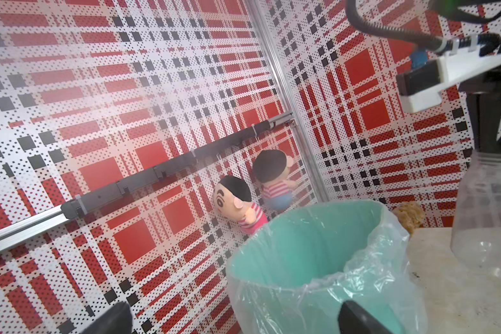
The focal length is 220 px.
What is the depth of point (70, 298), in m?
0.41
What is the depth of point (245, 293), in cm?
28.0
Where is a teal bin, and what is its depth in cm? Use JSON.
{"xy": [327, 255], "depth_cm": 42.7}
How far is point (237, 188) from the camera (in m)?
0.55
